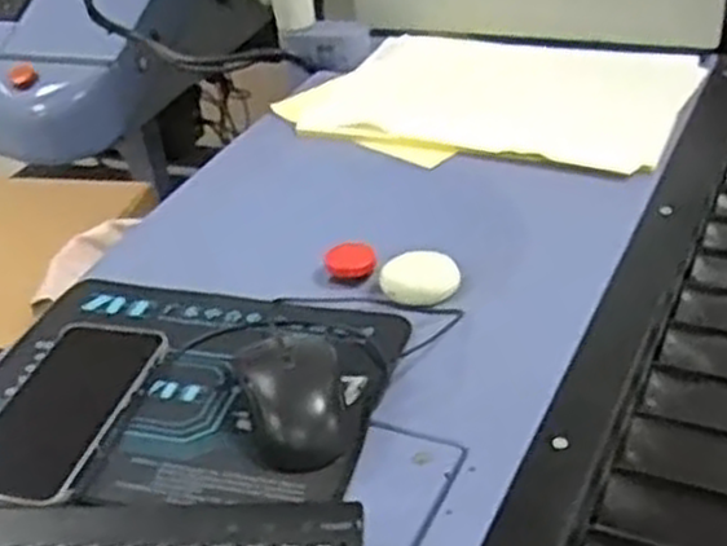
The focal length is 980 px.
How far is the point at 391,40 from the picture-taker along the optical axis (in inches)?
41.53

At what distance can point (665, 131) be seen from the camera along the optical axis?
0.863m

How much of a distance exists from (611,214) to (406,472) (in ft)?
1.050

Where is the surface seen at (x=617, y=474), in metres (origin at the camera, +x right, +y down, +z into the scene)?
(0.134, 0.107, 0.521)

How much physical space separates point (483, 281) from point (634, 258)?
4.25 inches

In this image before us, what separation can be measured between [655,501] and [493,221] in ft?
1.000

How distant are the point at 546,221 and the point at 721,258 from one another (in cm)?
12.8

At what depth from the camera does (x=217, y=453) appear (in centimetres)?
54.6

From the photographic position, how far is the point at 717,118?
889 millimetres

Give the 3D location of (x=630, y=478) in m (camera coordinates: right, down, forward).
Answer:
(0.140, 0.109, 0.518)

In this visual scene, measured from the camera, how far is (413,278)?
2.329 ft

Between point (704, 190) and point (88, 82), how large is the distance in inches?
42.69

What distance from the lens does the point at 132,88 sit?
1632 millimetres

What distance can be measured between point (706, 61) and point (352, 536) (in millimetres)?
705

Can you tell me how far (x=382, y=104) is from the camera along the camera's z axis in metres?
0.921

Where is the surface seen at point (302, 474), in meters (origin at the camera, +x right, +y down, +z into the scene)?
(-0.034, 0.110, 0.528)

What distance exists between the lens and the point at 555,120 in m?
0.888

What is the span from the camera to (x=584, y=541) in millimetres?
484
